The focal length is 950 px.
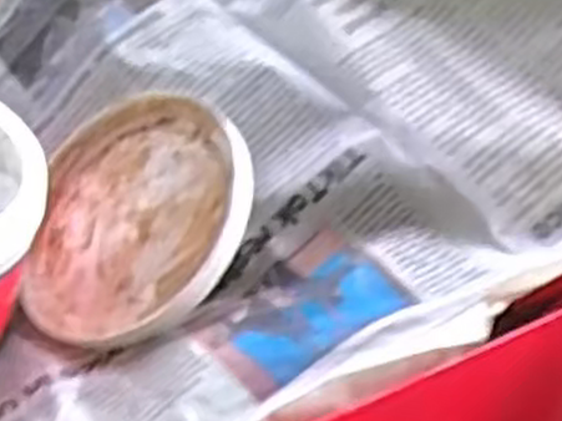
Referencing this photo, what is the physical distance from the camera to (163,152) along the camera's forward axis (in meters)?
0.385

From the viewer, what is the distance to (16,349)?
1.200 feet

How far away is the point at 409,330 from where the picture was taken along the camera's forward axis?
1.032 ft

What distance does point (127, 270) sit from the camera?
1.206 ft

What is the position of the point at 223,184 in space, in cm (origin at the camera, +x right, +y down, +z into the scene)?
(-2.2, -1.0, 35.9)

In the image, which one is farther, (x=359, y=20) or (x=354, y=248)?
(x=359, y=20)

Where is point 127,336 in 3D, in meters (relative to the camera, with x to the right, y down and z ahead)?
(-0.058, 0.048, 0.355)

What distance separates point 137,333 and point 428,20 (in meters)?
0.175

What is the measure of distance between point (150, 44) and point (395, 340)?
0.184m

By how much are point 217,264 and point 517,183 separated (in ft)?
0.377

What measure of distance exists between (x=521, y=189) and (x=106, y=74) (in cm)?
18.1

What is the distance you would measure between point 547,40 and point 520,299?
124mm

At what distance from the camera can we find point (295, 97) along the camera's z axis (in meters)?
0.388

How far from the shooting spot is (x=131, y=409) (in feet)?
1.056

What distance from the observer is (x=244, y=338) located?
0.329m

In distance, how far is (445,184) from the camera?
357 millimetres

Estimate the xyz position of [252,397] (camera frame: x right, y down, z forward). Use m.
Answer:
(-0.009, 0.060, 0.306)

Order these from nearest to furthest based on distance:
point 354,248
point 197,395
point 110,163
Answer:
point 197,395, point 354,248, point 110,163

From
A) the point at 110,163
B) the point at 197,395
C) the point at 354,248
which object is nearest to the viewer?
the point at 197,395

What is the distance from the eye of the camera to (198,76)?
1.324 ft

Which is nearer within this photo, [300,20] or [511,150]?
[511,150]

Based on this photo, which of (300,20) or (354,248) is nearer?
(354,248)

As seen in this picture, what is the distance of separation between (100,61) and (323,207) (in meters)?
0.126
